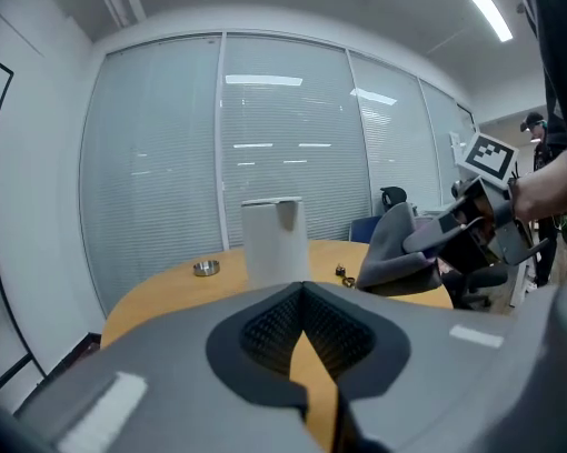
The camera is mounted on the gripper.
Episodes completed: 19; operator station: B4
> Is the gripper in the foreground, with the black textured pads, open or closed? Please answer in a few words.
It is open.
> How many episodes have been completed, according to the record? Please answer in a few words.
19 episodes
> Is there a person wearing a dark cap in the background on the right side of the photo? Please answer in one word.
Yes
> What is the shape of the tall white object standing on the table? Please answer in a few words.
It is cylindrical.
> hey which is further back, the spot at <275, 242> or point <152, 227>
point <152, 227>
